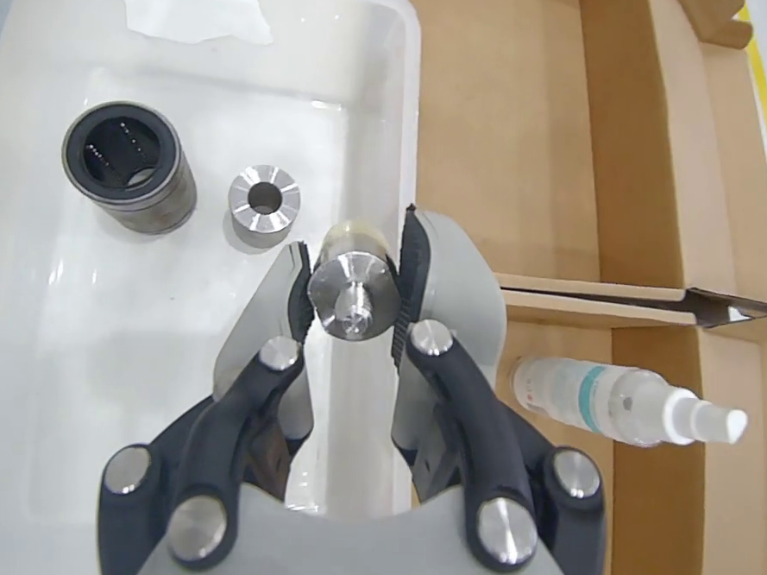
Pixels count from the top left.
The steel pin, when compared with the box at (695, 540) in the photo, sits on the left.
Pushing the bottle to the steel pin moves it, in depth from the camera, closer
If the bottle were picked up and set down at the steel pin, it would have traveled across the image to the left.
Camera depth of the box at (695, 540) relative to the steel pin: farther.
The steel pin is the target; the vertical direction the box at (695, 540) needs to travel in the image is up.
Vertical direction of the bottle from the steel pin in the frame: down
